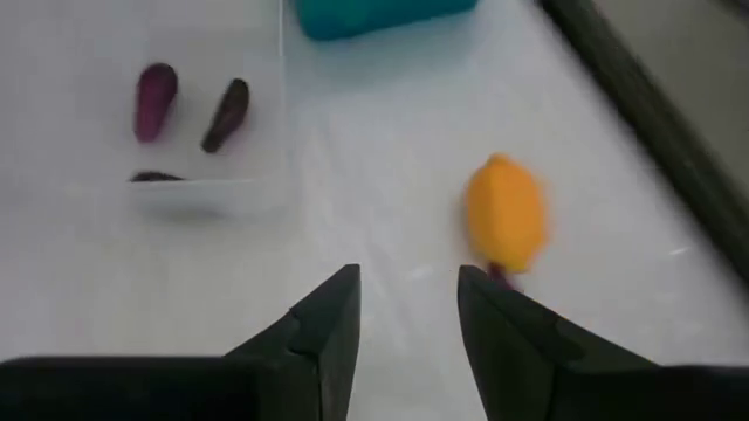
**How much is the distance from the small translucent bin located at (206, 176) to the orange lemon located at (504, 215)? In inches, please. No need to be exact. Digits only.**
8

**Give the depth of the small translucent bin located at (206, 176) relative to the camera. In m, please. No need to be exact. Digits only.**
0.27

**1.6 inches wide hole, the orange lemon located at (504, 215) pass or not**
No.

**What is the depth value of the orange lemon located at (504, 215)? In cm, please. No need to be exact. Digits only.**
24

